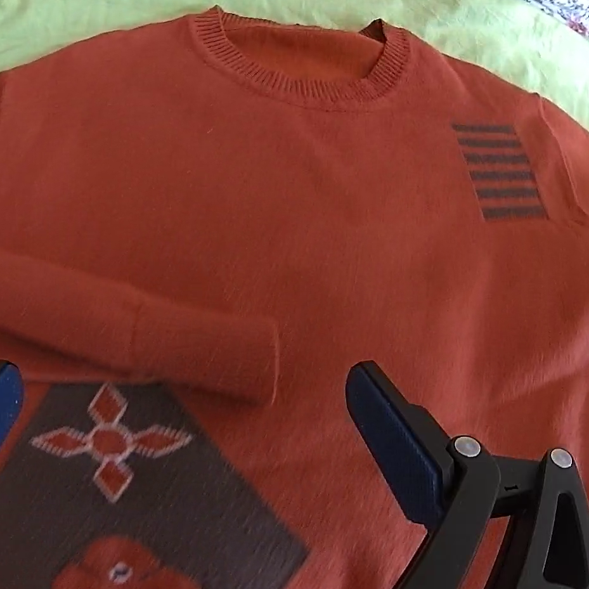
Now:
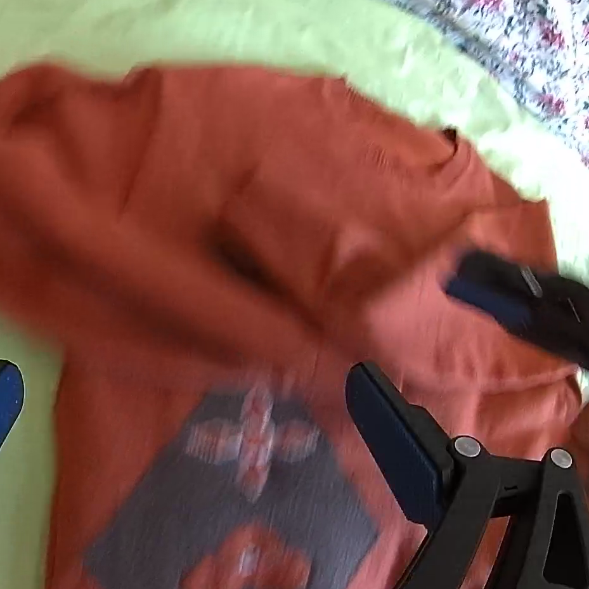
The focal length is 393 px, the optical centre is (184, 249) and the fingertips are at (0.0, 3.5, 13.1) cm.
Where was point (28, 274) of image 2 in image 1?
out of view
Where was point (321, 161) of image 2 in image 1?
[196, 112]
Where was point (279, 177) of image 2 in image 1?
[143, 145]
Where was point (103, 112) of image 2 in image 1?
out of view
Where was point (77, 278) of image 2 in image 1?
out of view
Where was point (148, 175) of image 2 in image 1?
out of view
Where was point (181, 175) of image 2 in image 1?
[23, 172]
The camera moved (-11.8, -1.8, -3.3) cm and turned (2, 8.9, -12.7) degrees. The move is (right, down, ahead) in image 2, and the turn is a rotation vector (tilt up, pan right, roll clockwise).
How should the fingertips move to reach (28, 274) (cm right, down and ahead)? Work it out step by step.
In image 1: out of view, so can't triangulate
Estimated depth: about 18.4 cm
Right of the camera: about -7.8 cm
Down from the camera: about 1.2 cm
Offset = (right, down, depth) - fingertips = (-7.8, 1.2, 18.4) - (0.0, 3.5, 13.1) = (-7.8, -2.3, 5.3) cm
Between the fingers? no
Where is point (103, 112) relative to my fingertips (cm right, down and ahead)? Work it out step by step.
In image 1: out of view, so can't triangulate
Estimated depth: about 22.4 cm
Right of the camera: about -4.9 cm
Down from the camera: about -8.3 cm
Offset = (right, down, depth) - fingertips = (-4.9, -8.3, 22.4) - (0.0, 3.5, 13.1) = (-4.9, -11.8, 9.3) cm
Between the fingers? no
